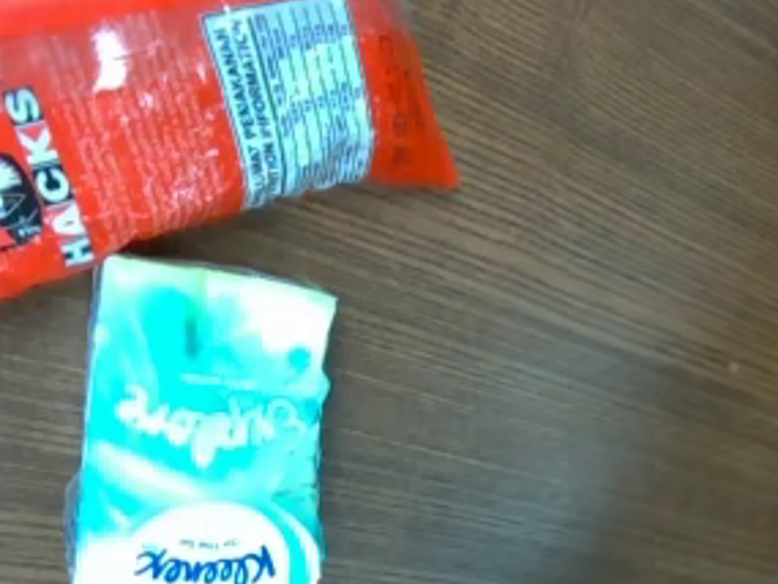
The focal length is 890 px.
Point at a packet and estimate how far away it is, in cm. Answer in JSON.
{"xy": [192, 500], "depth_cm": 18.7}
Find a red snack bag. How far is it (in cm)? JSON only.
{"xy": [39, 80], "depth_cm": 15.9}
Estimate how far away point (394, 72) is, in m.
0.197
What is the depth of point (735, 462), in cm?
30.8
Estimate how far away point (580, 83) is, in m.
0.255
